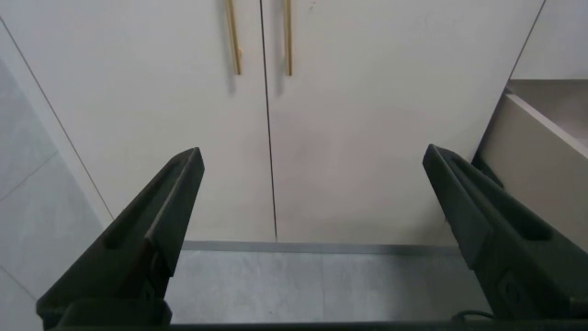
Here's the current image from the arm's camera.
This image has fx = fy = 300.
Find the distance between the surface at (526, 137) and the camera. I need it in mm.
485
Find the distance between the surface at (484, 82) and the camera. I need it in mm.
503
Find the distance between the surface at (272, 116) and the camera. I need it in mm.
549
